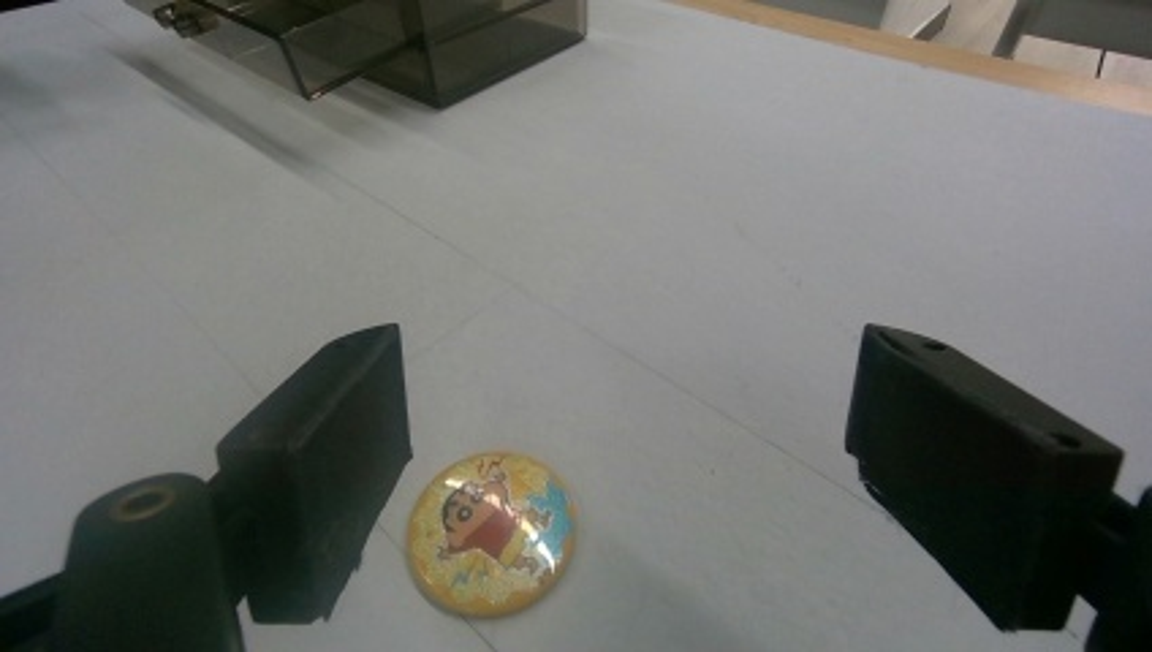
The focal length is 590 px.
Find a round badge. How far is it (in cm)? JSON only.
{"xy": [493, 522], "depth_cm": 15.5}
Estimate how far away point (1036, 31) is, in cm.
124.0
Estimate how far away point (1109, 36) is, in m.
1.172
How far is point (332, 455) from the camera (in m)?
0.072
